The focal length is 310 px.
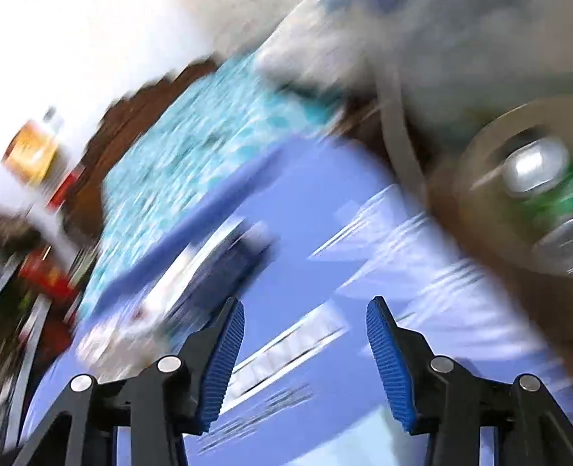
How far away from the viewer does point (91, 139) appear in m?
1.888

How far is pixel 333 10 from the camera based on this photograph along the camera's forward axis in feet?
1.196

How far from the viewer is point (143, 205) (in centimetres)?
121.6

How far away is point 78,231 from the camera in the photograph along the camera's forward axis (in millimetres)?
1984

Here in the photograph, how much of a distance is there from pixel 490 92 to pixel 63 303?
7.893ft

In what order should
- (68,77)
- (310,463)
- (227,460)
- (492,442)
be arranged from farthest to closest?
(68,77) → (227,460) → (310,463) → (492,442)

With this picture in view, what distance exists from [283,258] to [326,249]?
0.052 metres

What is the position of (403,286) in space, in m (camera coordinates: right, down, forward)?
(0.077, 0.036, 0.191)

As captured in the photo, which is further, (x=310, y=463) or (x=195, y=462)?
(x=195, y=462)

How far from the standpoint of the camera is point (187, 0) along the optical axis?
1760 mm

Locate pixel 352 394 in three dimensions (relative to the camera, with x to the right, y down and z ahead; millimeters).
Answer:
(38, 96, 163)

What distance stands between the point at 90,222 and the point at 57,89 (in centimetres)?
108.1

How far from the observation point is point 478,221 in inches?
7.88

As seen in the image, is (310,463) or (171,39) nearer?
(310,463)

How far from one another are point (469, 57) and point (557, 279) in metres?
0.289

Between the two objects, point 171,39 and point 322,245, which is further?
point 171,39

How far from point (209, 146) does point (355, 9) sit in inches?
34.22

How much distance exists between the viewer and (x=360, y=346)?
0.604 feet

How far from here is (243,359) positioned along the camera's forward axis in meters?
0.241

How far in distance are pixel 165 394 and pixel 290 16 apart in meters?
0.728

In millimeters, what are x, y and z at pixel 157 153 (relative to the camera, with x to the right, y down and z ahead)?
(-784, -476, 1717)

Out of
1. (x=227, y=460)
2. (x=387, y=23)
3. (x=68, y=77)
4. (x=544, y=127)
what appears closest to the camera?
(x=227, y=460)

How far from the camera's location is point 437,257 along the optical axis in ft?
0.602
